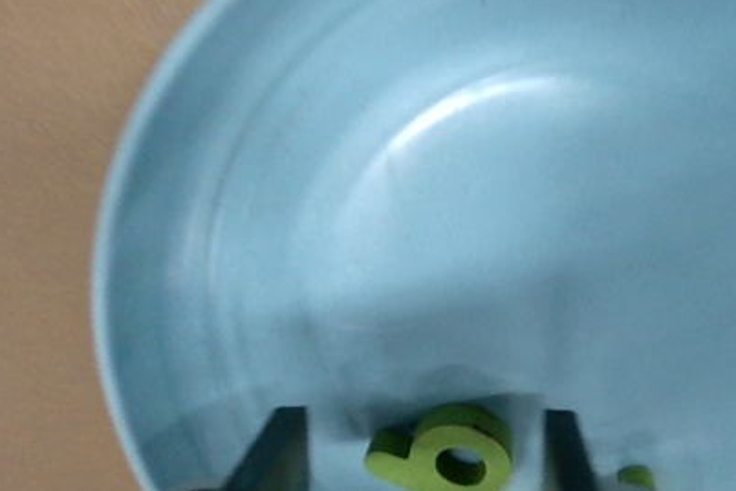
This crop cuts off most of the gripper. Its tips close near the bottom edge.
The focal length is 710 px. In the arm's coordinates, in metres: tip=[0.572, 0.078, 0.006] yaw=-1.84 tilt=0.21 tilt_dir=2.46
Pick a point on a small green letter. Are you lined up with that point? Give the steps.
Small green letter: pixel (445, 457)
Going straight down, the gripper lands at: (422, 469)
Gap right in the picture: about 0.005 m
Gap up in the picture: about 0.000 m
Picture right, in the arm's axes = (cos(yaw), sin(yaw)) = (cos(-1.84), sin(-1.84)) = (-0.266, -0.964)
Picture up, in the arm's axes = (-sin(yaw), cos(yaw)) = (0.964, -0.266)
Move = gap right * picture right + gap up * picture up = 0.005 * (-0.266, -0.964) + 0.000 * (0.964, -0.266) = (-0.001, -0.005) m
New position = tip + move = (0.572, 0.078) + (-0.001, -0.005) = (0.571, 0.073) m
Distance to move = sqrt((-0.001)^2 + (-0.005)^2) = 0.005 m
Lined up (within 0.02 m)? 0.005 < 0.02, so yes
